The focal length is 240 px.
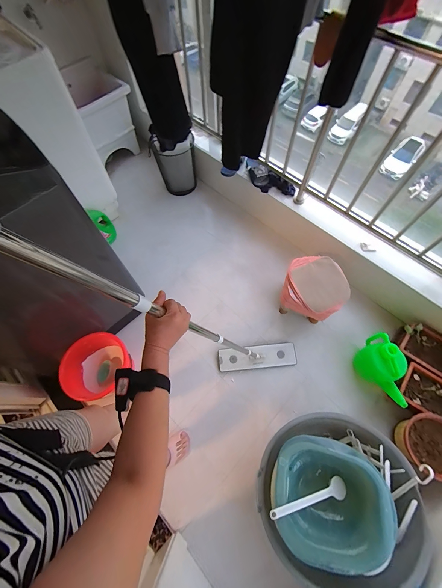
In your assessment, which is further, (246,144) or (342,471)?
(342,471)

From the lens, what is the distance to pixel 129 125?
1.64 meters

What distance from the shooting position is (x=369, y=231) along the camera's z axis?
120.3 centimetres

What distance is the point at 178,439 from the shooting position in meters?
1.08

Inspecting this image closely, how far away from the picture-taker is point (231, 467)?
1.09 m

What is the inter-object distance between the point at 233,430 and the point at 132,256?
1.16 meters

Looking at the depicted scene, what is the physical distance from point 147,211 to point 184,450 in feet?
4.80

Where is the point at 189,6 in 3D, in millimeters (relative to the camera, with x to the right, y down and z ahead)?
(-138, -1242, 1028)

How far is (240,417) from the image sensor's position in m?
1.16

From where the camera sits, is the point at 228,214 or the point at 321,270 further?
the point at 228,214

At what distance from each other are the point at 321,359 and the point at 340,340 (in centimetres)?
14.3

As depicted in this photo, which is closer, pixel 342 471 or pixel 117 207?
pixel 342 471

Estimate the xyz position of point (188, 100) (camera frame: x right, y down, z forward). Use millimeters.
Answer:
(-186, -1102, 1364)

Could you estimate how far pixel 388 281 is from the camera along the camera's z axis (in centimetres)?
126.3

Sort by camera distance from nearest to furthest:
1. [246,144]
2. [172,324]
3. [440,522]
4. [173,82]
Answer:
[172,324], [246,144], [440,522], [173,82]

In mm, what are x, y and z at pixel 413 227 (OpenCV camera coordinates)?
(835, -291, 1064)

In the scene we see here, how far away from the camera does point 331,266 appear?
1.19 metres

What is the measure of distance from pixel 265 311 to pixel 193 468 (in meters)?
0.83

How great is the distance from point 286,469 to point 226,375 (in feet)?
1.48

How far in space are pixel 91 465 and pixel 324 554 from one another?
0.84 m

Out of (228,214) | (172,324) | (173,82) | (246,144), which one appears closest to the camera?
(172,324)

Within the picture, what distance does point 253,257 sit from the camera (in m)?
1.62

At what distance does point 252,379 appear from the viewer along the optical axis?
121.8 cm
